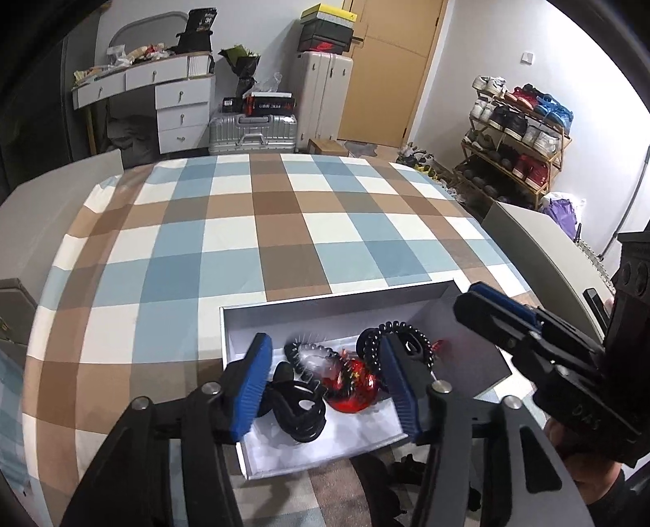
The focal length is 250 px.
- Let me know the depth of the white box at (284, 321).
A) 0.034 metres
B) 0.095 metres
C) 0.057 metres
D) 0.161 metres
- D
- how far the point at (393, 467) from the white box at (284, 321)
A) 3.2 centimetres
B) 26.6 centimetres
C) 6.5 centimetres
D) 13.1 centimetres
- D
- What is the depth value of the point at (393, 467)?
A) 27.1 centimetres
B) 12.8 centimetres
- B
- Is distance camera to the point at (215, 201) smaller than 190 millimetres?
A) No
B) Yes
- A
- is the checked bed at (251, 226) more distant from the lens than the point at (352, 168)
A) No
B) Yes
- A
